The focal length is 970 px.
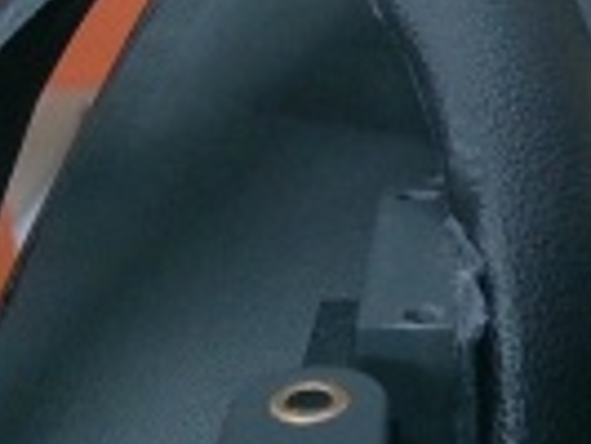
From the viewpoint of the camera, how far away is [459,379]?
0.073m

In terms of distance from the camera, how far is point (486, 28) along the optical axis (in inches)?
3.48

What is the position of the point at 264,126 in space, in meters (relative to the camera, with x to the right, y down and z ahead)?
(-0.004, -0.016, 0.161)

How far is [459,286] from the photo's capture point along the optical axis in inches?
3.04

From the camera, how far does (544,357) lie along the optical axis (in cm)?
8.0

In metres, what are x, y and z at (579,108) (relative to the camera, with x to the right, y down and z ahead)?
(0.027, -0.011, 0.087)

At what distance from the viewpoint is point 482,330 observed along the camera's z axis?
0.259 ft

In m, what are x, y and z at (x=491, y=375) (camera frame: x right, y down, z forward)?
(0.016, 0.013, 0.079)

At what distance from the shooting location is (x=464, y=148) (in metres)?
0.085

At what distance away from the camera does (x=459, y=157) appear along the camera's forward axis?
86mm

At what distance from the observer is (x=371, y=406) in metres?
0.067

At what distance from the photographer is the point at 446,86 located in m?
0.088
